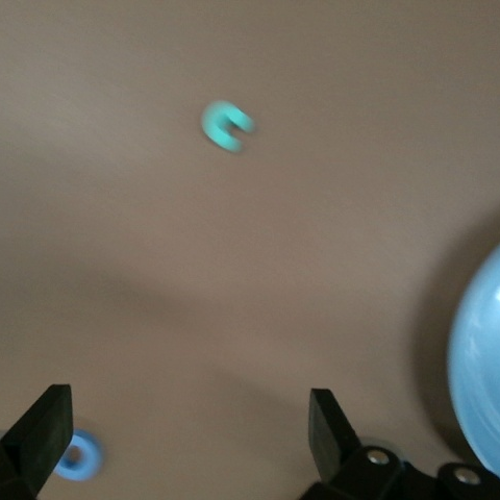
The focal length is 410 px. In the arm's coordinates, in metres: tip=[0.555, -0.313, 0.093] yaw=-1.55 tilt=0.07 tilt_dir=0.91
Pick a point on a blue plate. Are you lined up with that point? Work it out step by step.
Blue plate: at (497, 356)
Spot straight below the gripper: (208, 344)
Offset right in the image: about 0.177 m
Offset up in the image: about -0.009 m
Image right, in the arm's axes = (cos(yaw), sin(yaw)) = (cos(-1.55), sin(-1.55)) = (0.021, -1.000)
Image up, in the arm's axes = (-sin(yaw), cos(yaw)) = (1.000, 0.021)
Move = offset right * image right + offset up * image up = 0.177 * (0.021, -1.000) + (-0.009) * (1.000, 0.021) = (-0.005, -0.177) m
Goal = tip + move = (0.555, -0.313) + (-0.005, -0.177) = (0.550, -0.490) m
Length of the move = sqrt((-0.005)^2 + (-0.177)^2) = 0.177 m
Lined up (within 0.02 m)? 0.177 >= 0.02, so no
